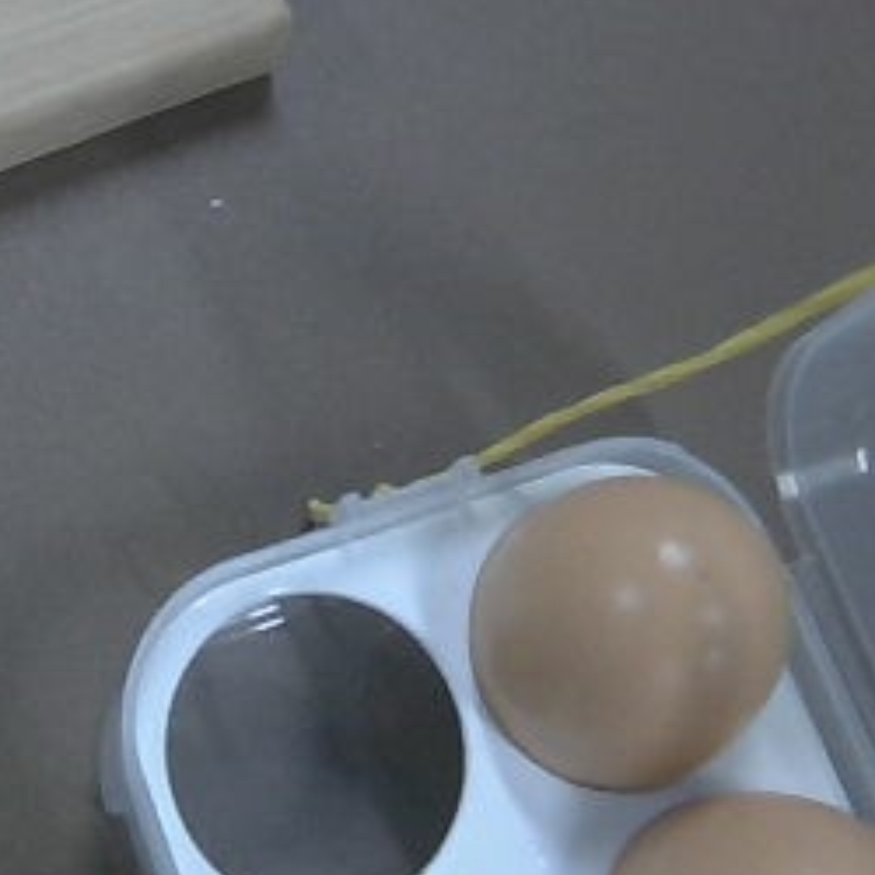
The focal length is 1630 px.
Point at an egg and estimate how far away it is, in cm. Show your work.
Position in the image: (635, 621)
Edge pixels: (513, 741), (741, 513)
Size in the image = √((741 - 513)² + (741 - 513)²) = 322 px
Physical size ≈ 4.4 cm
Distance from the camera = focal length · physical size / size in the image = 1630 · 4.4 / 322 = 22.3 cm
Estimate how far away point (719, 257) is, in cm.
30.2
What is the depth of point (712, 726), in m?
0.214
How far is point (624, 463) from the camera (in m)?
0.241
